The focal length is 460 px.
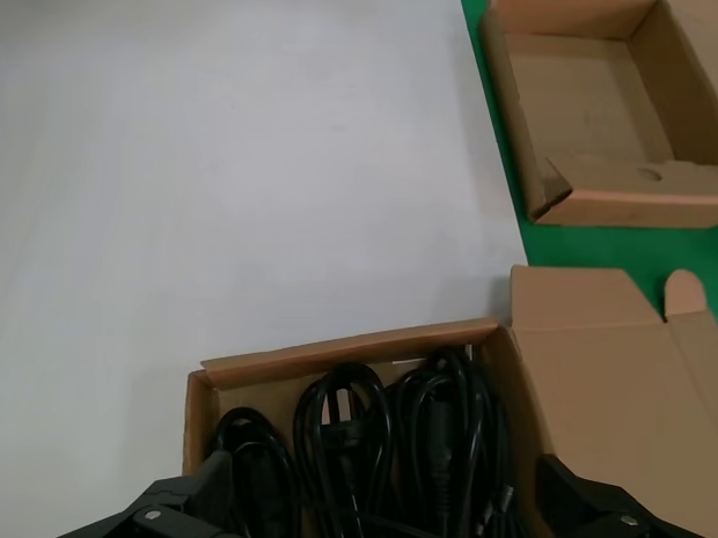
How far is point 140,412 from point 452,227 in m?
0.260

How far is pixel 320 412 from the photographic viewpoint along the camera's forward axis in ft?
0.860

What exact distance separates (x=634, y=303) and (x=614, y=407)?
0.300 ft

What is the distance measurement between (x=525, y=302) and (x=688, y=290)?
0.553 feet

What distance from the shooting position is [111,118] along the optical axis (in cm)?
36.0

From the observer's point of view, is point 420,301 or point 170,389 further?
point 420,301

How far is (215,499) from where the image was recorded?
121mm

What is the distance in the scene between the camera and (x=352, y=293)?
0.331 m

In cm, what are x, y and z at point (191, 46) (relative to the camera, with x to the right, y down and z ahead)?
(-14.9, -19.8, 40.2)

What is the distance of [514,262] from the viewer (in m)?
0.365

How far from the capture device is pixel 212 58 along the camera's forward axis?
401mm

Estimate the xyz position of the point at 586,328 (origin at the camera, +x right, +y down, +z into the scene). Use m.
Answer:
(0.164, 0.043, 0.325)

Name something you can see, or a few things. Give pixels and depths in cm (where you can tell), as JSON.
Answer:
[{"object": "empty box", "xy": [576, 97], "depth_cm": 45.8}, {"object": "cords", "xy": [389, 446]}]

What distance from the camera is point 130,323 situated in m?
0.299

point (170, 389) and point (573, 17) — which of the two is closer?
point (170, 389)

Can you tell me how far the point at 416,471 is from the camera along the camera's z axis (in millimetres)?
259

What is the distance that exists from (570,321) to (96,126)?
389mm
